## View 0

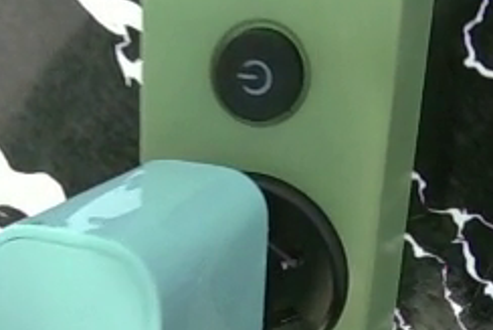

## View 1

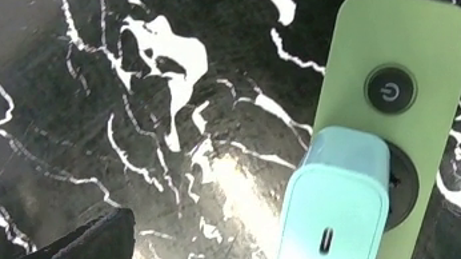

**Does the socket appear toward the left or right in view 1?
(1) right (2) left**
1

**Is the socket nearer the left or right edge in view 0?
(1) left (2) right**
2

